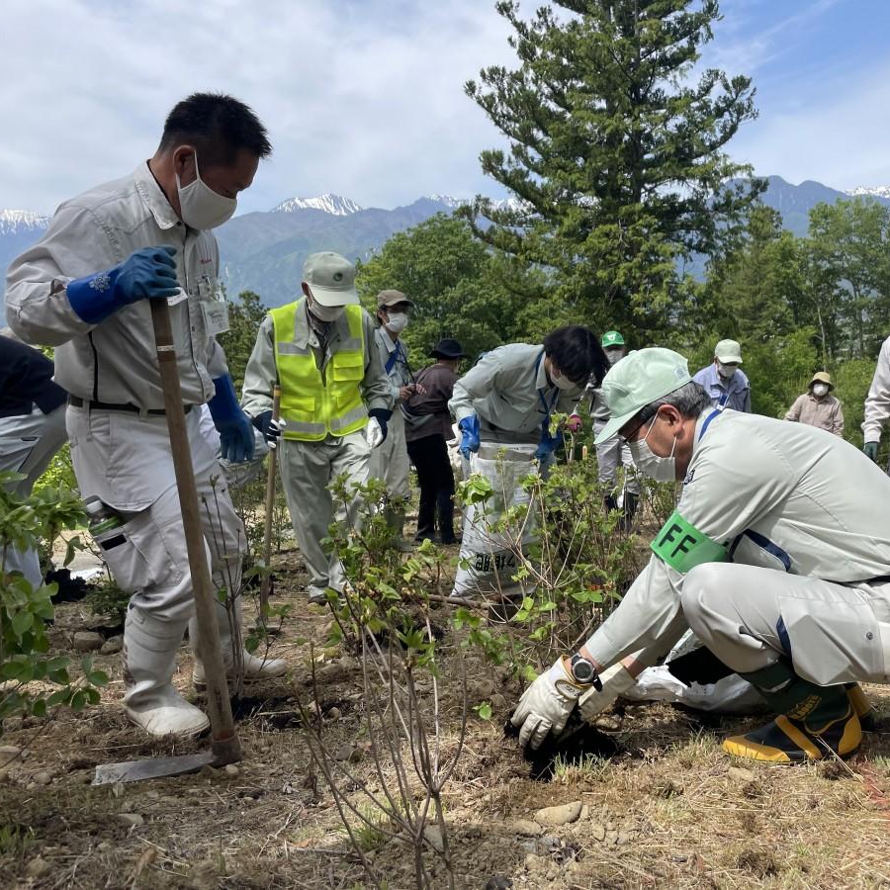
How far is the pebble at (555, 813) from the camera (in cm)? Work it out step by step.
Edges: (533, 818), (583, 808)
Actual size: about 14.1 cm
Size in the image = sqrt((583 - 533)^2 + (818 - 808)^2) = 51 px
Focal length: about 820 px
Distance = focal length * actual size / size in the image = 820 * 14.1 / 51 = 226.7 cm
